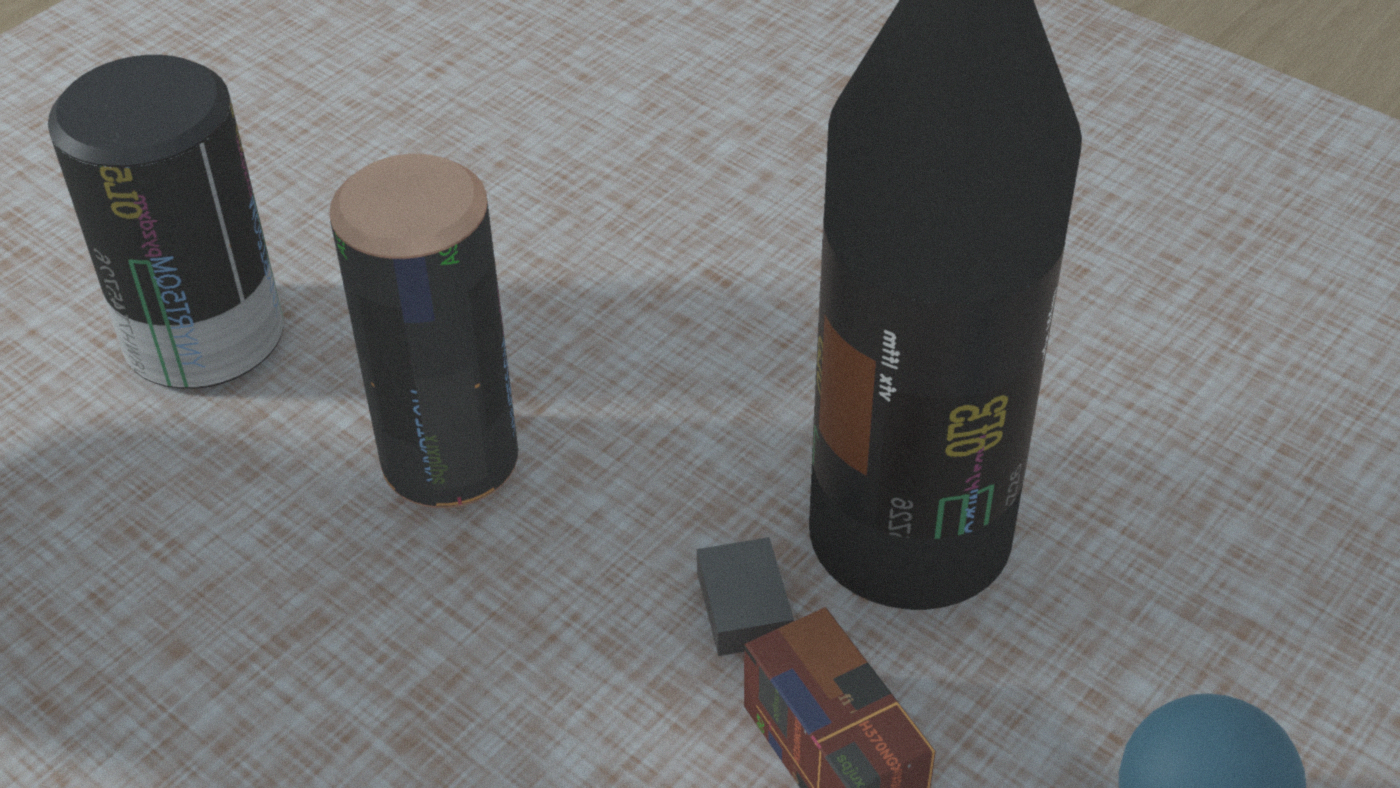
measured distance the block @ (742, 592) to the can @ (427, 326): 0.144 m
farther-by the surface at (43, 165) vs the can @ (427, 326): 0.221 m
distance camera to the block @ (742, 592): 0.642 m
